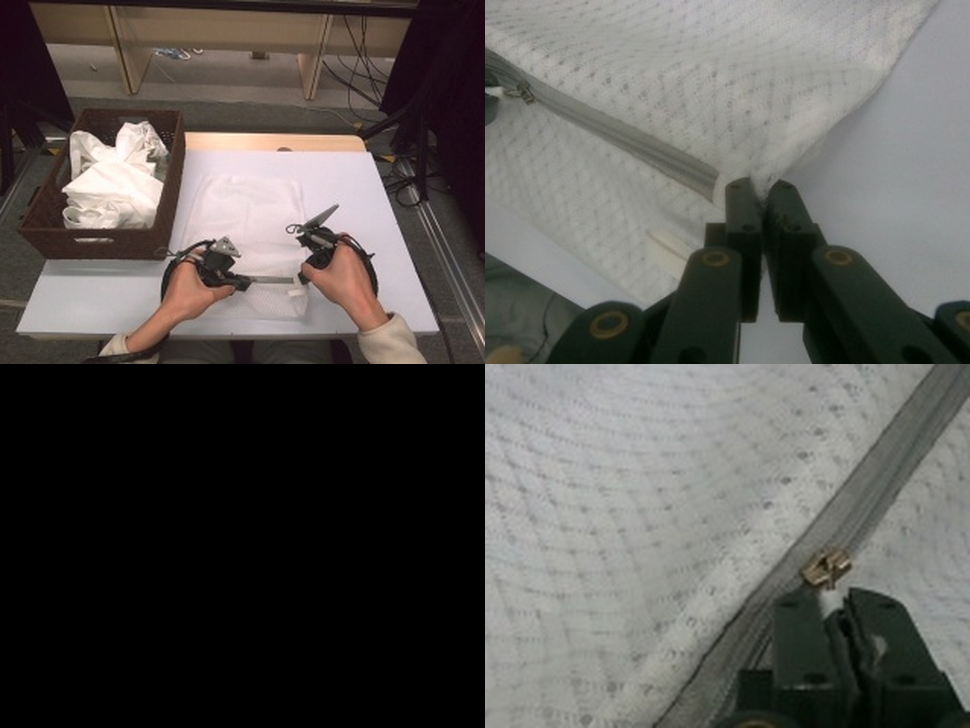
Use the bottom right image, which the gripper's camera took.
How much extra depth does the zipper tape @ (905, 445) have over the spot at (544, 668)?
1.1 inches

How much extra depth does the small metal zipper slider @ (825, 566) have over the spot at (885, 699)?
1.9 inches

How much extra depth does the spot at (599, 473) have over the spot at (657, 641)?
1.5 inches

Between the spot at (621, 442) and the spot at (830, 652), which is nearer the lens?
The spot at (830, 652)

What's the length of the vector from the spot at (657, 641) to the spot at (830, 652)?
1.7 inches

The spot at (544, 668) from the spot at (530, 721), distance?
0.4 inches

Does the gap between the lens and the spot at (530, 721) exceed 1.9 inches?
Yes

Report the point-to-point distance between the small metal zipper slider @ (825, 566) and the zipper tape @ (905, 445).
2.1 inches

